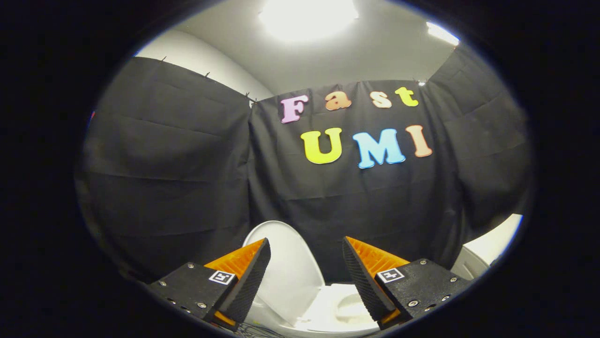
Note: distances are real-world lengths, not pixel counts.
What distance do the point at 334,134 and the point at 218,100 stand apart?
1036 mm

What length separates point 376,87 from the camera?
1081 millimetres

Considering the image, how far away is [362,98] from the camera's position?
3.590 ft

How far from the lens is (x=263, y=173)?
3.818 feet

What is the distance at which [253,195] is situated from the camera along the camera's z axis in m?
1.147

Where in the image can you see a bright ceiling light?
(307, 16)

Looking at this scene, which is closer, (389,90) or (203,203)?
(203,203)

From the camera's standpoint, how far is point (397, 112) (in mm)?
1007

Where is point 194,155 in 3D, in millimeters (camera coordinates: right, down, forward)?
(-717, -144, 797)

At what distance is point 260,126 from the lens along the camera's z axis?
123.3 cm

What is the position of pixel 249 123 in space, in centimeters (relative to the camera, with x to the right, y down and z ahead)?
(-52.3, -55.1, 128.5)

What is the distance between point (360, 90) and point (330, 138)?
24.44 inches

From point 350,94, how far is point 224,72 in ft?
5.081

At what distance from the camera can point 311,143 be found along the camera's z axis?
3.707ft

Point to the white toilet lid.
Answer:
(288, 267)

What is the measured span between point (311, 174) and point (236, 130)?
772mm

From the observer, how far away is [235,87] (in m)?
1.501

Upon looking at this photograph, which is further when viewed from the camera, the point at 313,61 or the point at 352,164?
the point at 313,61

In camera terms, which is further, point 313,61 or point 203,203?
point 313,61
